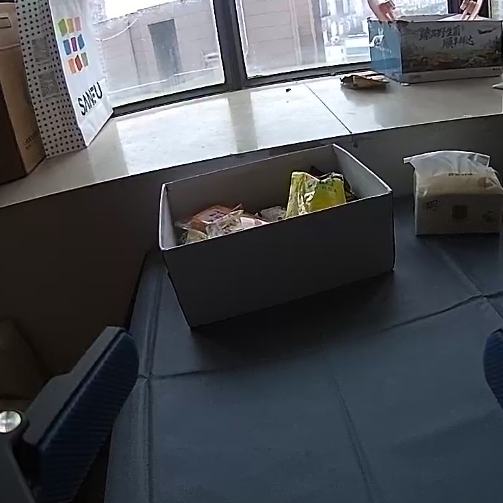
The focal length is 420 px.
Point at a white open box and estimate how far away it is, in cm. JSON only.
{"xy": [281, 242], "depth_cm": 49.8}
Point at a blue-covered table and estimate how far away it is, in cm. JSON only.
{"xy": [343, 420], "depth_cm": 37.1}
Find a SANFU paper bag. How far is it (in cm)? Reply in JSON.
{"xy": [69, 64], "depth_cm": 81.5}
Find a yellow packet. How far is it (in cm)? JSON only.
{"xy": [315, 192], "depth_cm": 58.2}
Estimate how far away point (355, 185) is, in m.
0.643
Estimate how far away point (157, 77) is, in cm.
114.0
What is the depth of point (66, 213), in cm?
65.4
